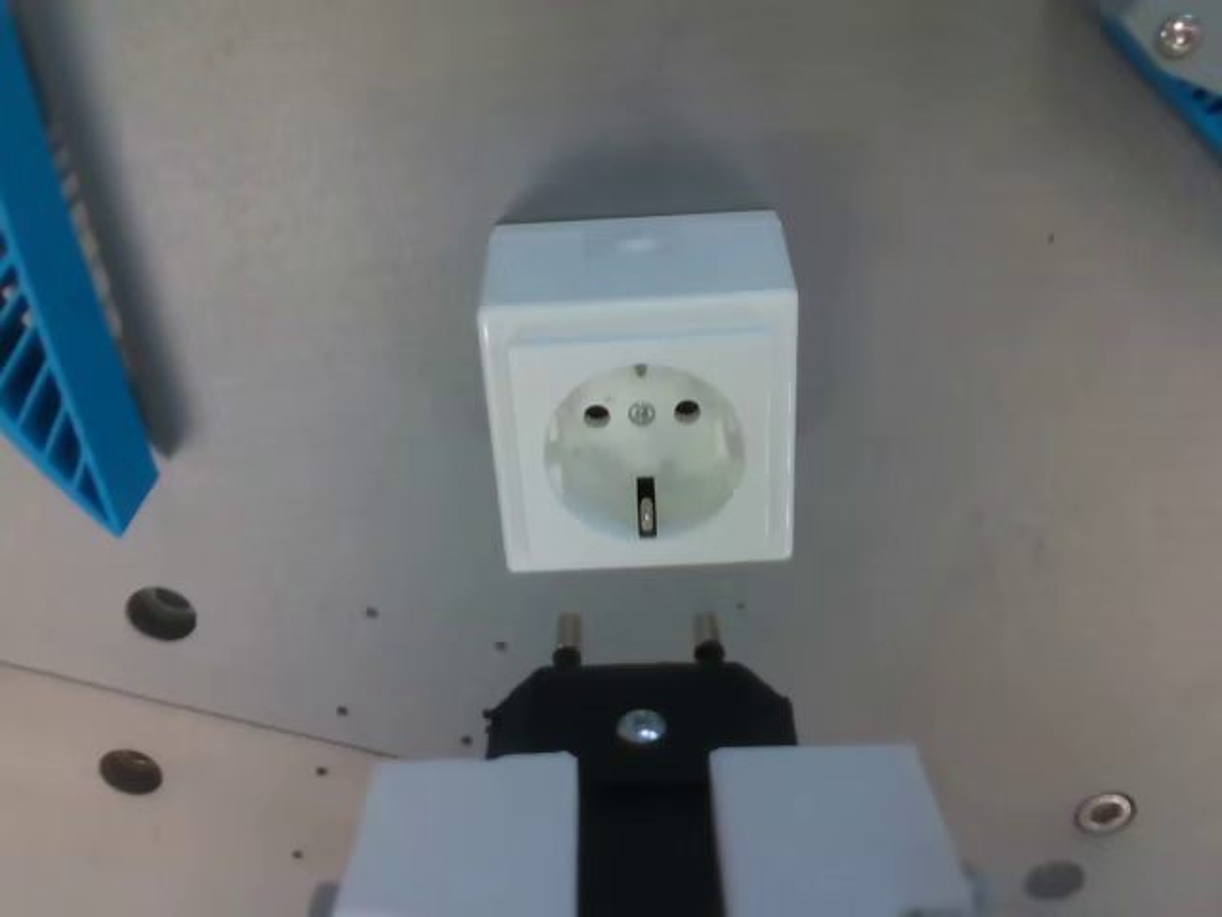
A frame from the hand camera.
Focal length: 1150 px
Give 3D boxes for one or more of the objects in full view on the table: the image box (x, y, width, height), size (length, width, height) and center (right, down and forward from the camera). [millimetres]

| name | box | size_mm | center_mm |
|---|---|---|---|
| white power socket | [479, 212, 319, 359] | [61, 59, 51] | [6, -17, 246] |

